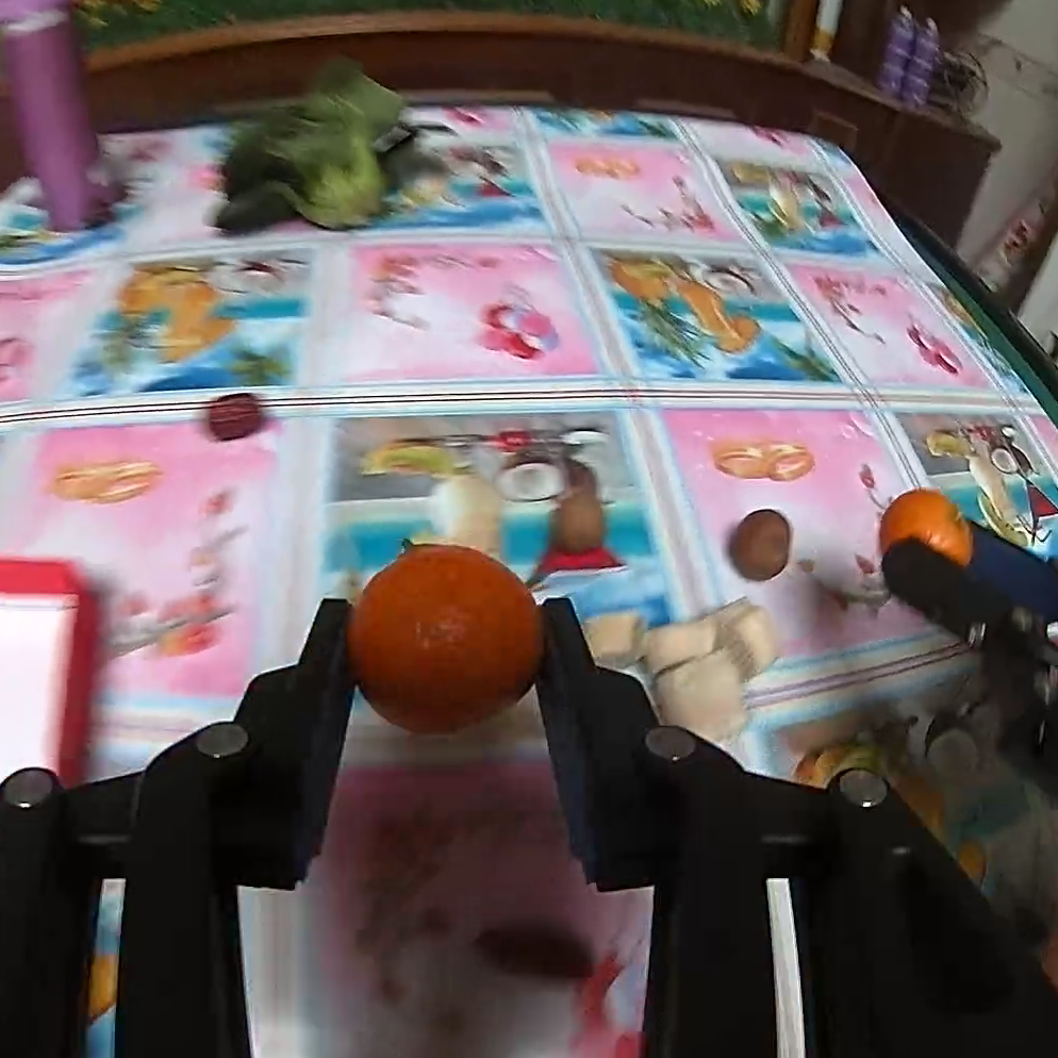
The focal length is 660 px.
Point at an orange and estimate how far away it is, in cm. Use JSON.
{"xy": [445, 630], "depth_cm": 9.9}
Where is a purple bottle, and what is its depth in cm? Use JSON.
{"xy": [901, 39], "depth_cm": 93.7}
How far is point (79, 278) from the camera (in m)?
0.36
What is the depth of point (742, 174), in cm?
46.4
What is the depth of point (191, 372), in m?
0.30
